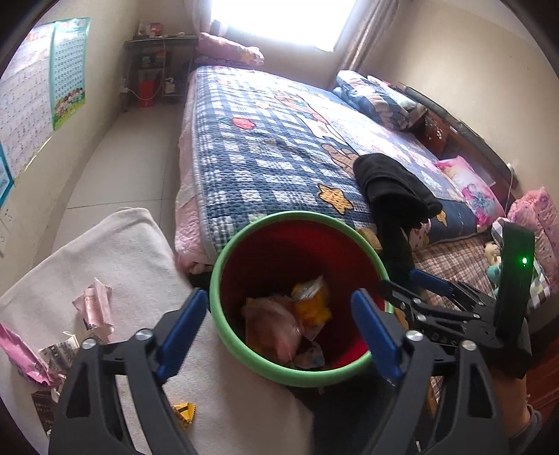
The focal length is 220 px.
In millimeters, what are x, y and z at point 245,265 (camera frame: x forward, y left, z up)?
(327, 53, -46)

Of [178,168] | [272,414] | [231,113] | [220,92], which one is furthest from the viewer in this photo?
[178,168]

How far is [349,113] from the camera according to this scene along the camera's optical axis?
1250mm

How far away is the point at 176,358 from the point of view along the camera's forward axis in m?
0.073

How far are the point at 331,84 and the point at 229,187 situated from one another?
2644 mm

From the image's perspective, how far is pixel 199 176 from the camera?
383 millimetres

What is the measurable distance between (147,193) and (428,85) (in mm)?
2760

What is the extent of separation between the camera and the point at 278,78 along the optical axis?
140.4 cm

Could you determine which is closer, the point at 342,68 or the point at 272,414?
the point at 272,414

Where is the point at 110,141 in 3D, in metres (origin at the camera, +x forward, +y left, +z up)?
(1.082, 1.227, 0.682)

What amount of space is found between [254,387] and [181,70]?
2350 millimetres

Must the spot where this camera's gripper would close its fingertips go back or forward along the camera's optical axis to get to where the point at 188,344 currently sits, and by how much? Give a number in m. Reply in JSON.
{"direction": "back", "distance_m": 0.045}

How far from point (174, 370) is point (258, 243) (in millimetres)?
264

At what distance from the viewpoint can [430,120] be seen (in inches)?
59.53

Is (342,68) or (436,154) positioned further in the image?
(342,68)

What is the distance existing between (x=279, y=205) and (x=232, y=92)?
2.517 feet

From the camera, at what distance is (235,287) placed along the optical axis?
0.313 m

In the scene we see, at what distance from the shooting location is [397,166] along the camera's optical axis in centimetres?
52.7

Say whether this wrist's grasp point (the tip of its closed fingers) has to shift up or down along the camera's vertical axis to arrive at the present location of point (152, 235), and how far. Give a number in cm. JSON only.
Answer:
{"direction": "up", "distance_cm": 3.5}

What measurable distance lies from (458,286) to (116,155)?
63.63 inches

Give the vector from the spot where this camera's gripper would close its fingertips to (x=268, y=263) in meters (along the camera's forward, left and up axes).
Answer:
(0.236, 0.018, -0.013)

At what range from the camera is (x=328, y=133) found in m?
0.815

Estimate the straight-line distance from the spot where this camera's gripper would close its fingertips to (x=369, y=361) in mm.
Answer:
156

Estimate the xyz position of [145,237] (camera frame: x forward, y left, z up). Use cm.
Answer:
(31.2, 22.7, -0.3)

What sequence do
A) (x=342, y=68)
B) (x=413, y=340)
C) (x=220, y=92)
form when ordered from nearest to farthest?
(x=413, y=340) < (x=220, y=92) < (x=342, y=68)

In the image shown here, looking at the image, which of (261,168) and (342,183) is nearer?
(261,168)

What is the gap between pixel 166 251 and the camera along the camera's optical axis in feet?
1.047
